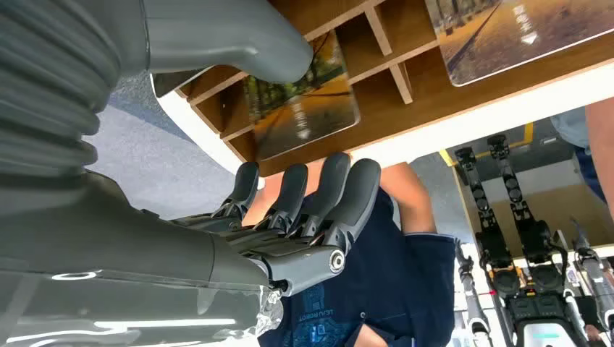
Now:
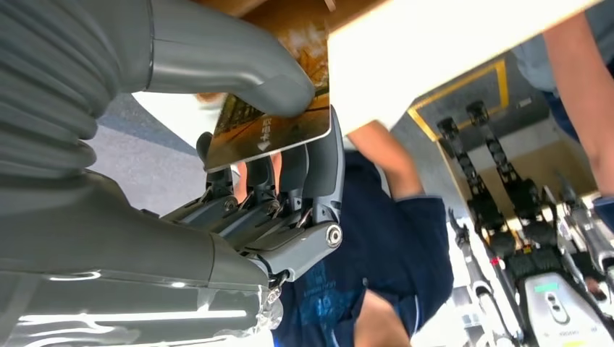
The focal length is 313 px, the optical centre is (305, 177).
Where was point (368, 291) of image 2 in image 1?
[364, 325]
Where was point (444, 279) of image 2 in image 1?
[445, 325]
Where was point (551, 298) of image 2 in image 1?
[548, 345]
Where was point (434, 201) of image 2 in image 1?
[445, 240]
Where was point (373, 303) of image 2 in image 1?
[368, 338]
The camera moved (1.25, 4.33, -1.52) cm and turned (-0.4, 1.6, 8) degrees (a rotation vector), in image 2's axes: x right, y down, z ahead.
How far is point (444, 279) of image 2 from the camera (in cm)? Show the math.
In image 1: (445, 325)
Lens distortion: small
Corrected for the turn = (445, 325) rotated by (0.4, -1.6, -8) degrees = (453, 301)
Parallax in y = 301 - 279 = 22 px
Pixels from centre = 301 - 177 = 124 px
Depth = (focal length * move down - pixels from centre * move ahead) / parallax = (313 * 4.33 - 124 * (-1.52)) / 22 = (1355.29 - (-188.48)) / 22 = 1543.77 / 22 = 70.2 cm
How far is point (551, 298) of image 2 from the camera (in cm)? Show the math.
In image 1: (548, 345)
Lens distortion: small
Corrected for the turn = (548, 345) rotated by (0.4, -1.6, -8) degrees = (554, 305)
Parallax in y = 305 - 298 = 7 px, too small to triangulate
Depth: about 156.4 cm
